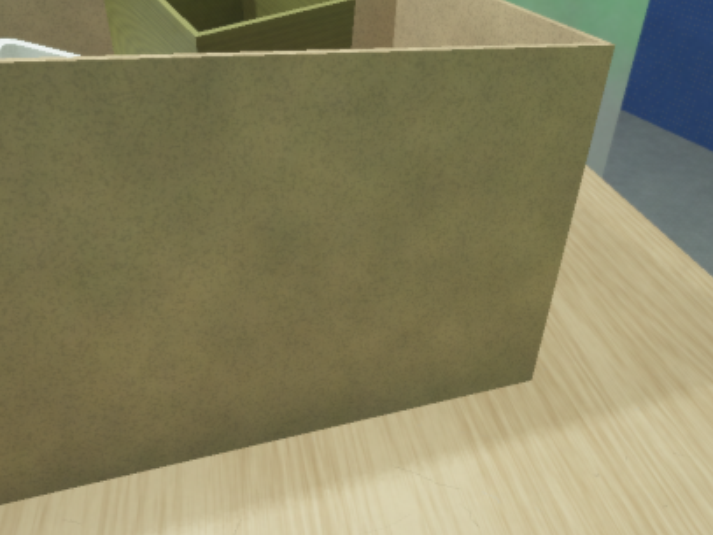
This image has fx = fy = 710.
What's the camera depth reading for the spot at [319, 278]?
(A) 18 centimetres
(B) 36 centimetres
B
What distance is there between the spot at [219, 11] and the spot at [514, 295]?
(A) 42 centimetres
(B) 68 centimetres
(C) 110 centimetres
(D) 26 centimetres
D
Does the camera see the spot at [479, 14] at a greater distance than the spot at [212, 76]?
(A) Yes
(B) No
A
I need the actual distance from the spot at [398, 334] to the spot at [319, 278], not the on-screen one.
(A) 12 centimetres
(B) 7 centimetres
B
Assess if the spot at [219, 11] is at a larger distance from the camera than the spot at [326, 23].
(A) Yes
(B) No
A
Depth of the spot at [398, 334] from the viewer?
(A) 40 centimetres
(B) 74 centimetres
A
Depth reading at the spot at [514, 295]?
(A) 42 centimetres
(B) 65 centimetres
A
